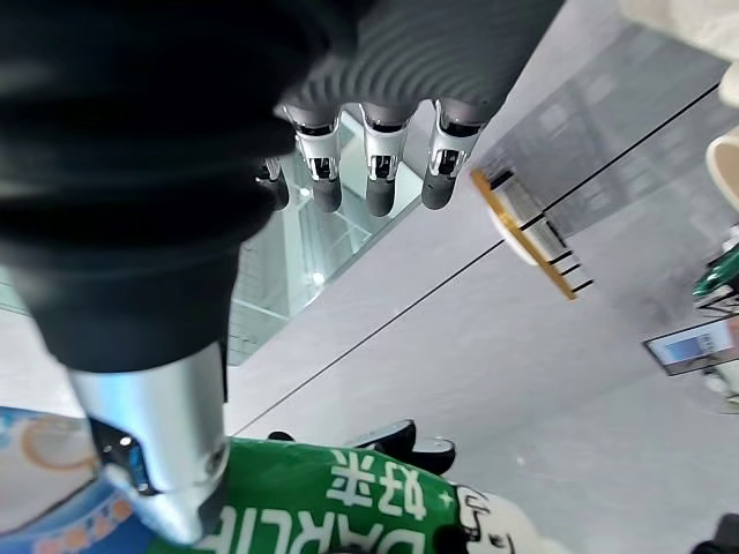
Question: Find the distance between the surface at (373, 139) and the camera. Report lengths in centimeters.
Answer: Its depth is about 16.0 centimeters.

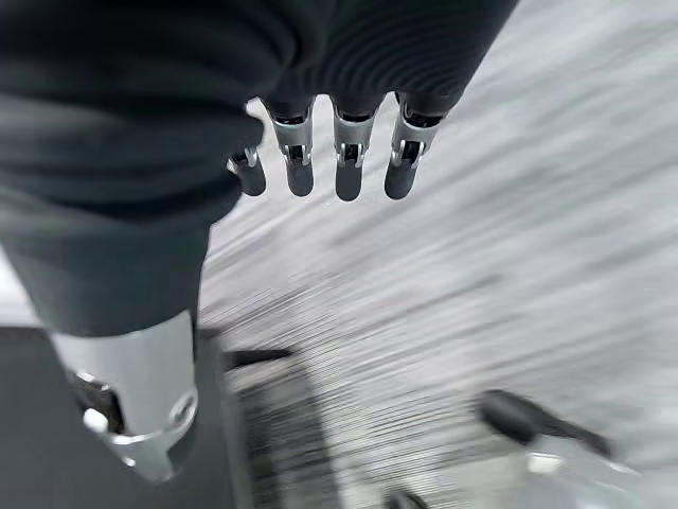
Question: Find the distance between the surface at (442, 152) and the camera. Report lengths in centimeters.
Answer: Its depth is about 64.6 centimeters.

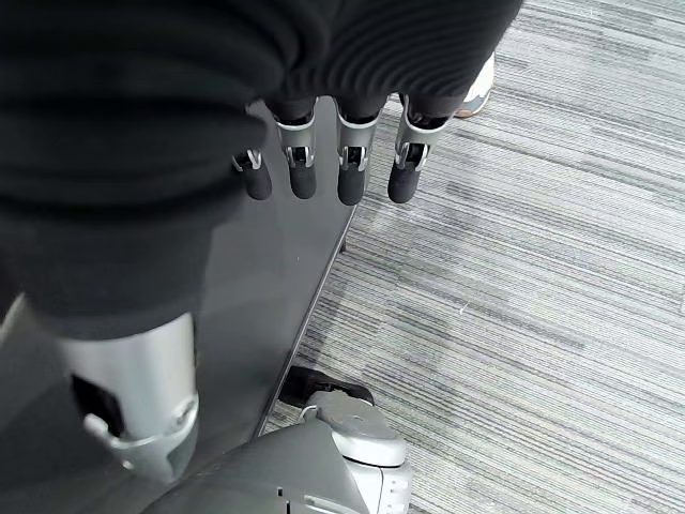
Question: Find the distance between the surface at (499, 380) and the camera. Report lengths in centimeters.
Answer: Its depth is about 57.4 centimeters.

